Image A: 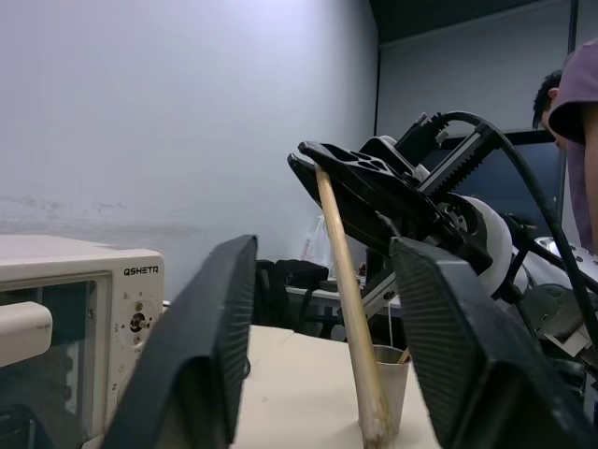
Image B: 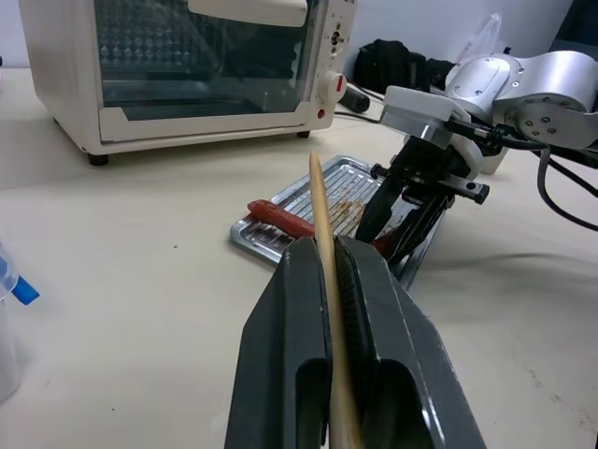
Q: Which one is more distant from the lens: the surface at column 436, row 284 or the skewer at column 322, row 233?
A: surface at column 436, row 284
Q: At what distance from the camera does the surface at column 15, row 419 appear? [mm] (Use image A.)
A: 250
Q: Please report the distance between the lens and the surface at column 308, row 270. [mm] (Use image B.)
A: 76
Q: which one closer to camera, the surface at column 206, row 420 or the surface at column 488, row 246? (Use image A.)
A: surface at column 206, row 420
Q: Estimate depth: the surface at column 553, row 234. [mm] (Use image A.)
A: 204
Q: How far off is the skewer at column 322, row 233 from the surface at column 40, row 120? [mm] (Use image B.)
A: 469
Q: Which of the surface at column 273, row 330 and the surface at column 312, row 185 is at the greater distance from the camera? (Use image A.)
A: surface at column 273, row 330
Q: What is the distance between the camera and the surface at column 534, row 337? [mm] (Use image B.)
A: 270
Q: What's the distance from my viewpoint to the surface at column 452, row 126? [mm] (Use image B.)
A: 259
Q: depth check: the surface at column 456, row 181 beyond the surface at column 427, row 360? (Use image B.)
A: Yes
